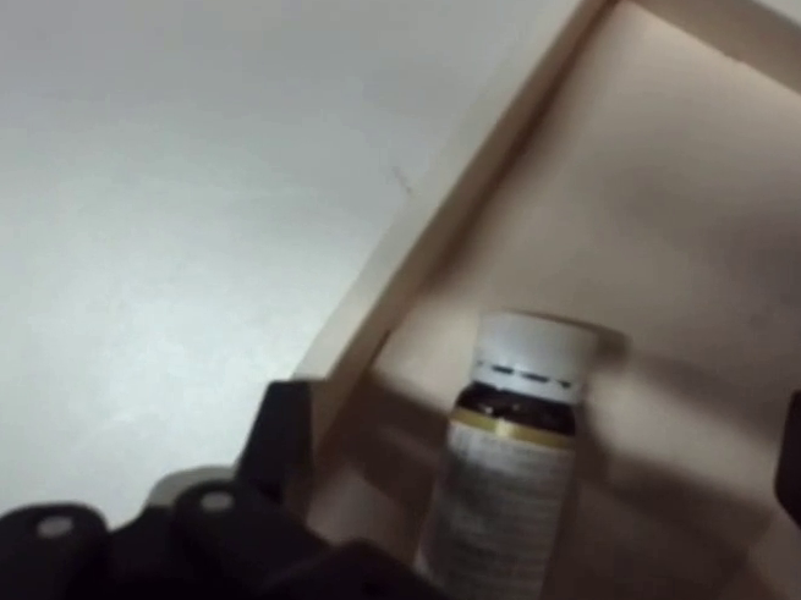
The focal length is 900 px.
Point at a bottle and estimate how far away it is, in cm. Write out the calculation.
Pixel: (506, 477)
Edges: (446, 451), (572, 481)
Span in pixels = sqrt((572 - 446)**2 + (481 - 451)**2) = 130 px
True span ~ 2.4 cm
Depth = focal length * true span / span in pixels = 900 * 2.4 / 130 = 16.6 cm
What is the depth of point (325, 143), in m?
0.190
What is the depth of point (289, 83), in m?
0.192
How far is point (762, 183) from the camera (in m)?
0.174
